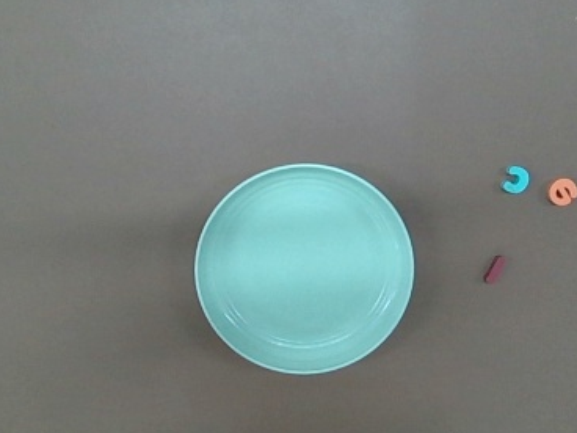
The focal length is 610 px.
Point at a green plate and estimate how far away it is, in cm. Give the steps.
Pixel: (303, 262)
Edges: (195, 269), (413, 269)
Size in the image = 413 - 195 = 218 px
True size: about 19.6 cm
Distance from the camera = focal length * true size / size in the image = 610 * 19.6 / 218 = 54.8 cm
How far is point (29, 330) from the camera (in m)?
0.579
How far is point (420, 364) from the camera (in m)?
0.595
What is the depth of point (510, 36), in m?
0.533
